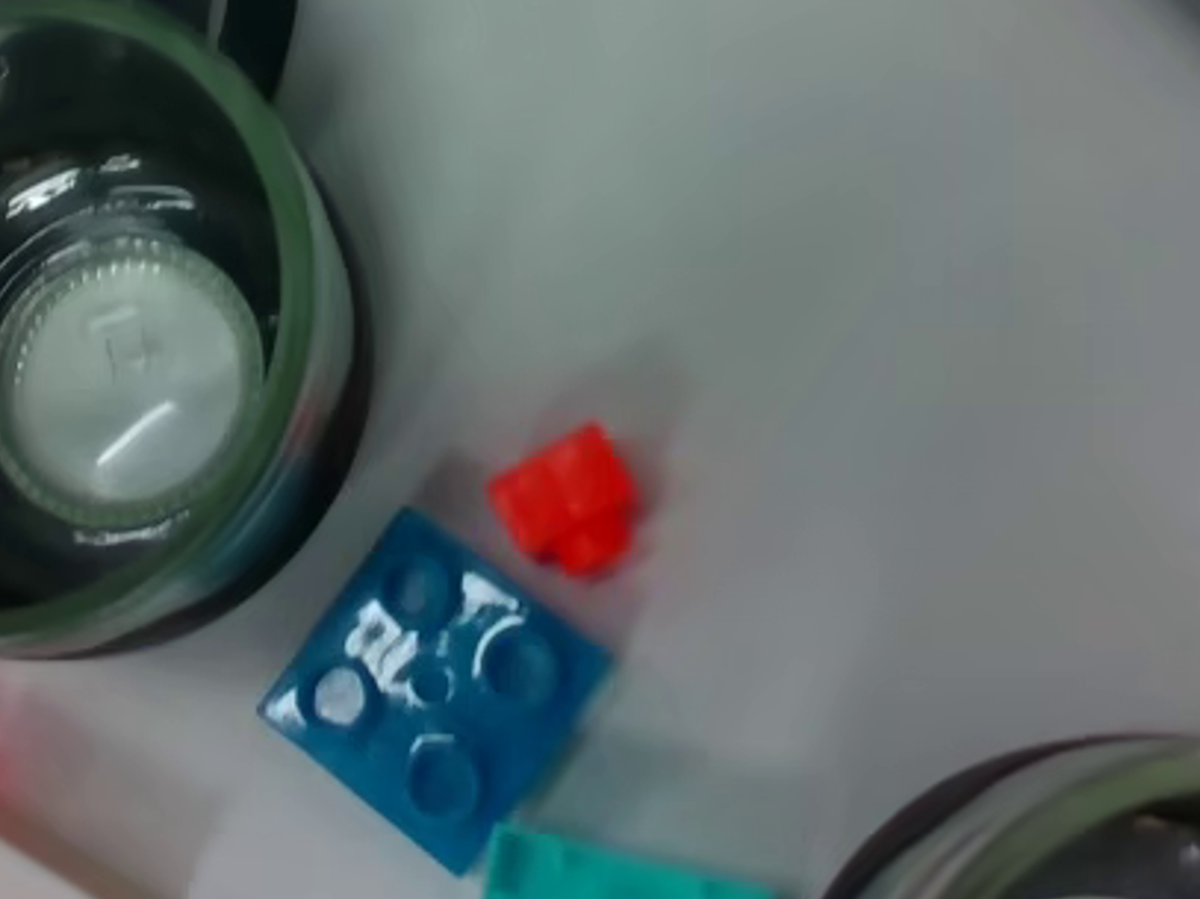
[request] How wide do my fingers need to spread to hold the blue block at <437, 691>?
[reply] 3.1 cm
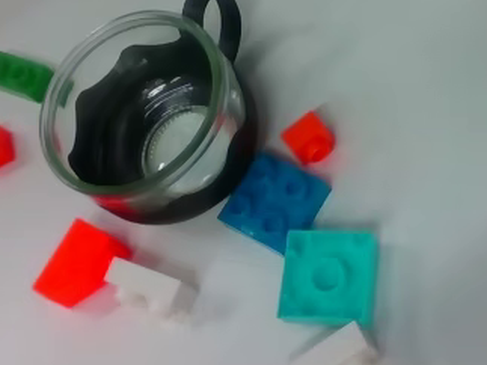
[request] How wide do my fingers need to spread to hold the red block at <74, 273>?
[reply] 2.2 cm
